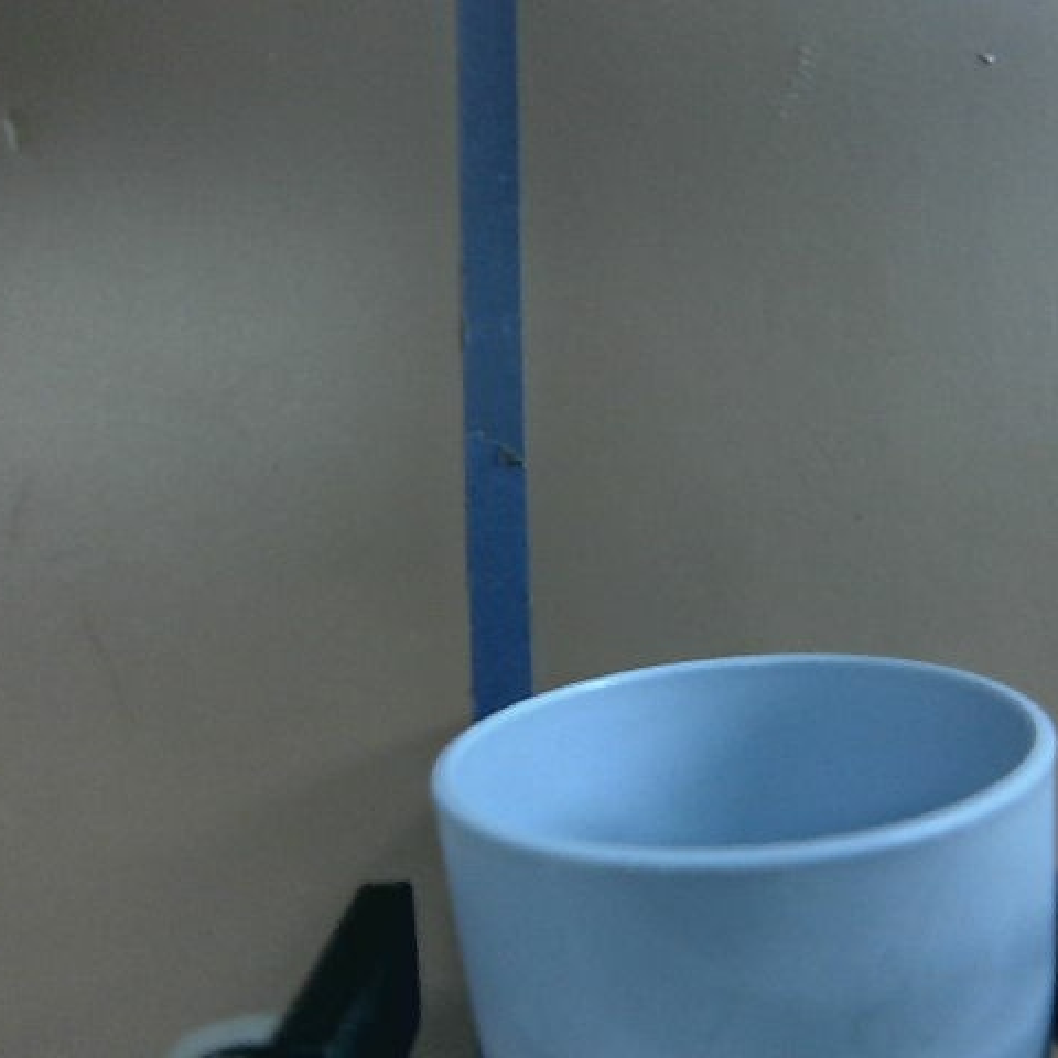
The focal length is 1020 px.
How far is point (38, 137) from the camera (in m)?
0.159
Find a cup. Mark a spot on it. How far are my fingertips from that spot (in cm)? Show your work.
Where the fingertips would meet: pixel (720, 901), depth ≈ 16.0 cm
Cup: pixel (779, 854), depth ≈ 11.9 cm
Ahead = object depth − fingertip depth = 11.9 − 16.0 = -4.1 cm
Right of the fingertips ≈ 0.4 cm
Down from the fingertips ≈ -2.0 cm
Straight-line distance = √(ahead² + right² + down²) = √((-4.1)² + 0.4² + (-2.0)²) = 4.6 cm
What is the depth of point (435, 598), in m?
0.169
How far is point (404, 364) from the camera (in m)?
0.169
